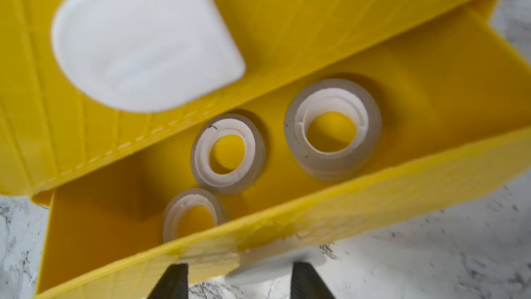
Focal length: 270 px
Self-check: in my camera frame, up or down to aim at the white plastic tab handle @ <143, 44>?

Up

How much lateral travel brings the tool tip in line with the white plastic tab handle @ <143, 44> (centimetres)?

Left by 2.0cm

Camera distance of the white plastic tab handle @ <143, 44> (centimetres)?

5.8cm

